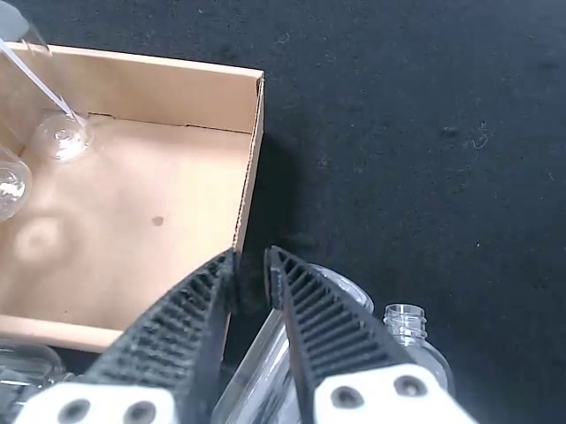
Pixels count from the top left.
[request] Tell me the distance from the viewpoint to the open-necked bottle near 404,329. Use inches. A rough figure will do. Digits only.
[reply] 7
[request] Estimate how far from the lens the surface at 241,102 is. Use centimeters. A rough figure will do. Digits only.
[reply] 23
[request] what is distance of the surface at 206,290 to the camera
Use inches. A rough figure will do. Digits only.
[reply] 5
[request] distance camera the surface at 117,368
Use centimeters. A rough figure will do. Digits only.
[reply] 9
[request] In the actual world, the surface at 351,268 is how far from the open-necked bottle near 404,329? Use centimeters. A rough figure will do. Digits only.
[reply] 5
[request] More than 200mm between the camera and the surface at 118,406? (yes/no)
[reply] no
